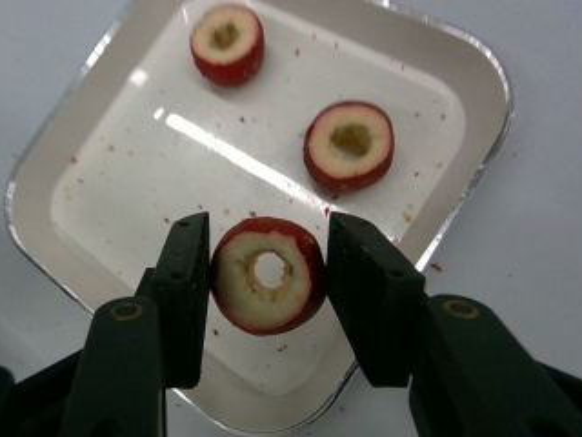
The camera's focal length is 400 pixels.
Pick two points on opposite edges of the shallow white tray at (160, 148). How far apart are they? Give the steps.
Physical size ≈ 18.2 cm
Edge pixels: (16, 168), (510, 103)
Apparent size = √((510 - 16)² + (168 - 103)²) = 498 px
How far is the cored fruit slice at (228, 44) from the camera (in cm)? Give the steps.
Physical size ≈ 2.8 cm
Edge pixels: (190, 44), (262, 44)
Apparent size = 262 - 190 = 72 px
Distance = focal length · physical size / apparent size = 400 · 2.8 / 72 = 15.6 cm
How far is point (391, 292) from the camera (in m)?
0.07
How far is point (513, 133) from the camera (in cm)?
13.7
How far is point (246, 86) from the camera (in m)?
0.16
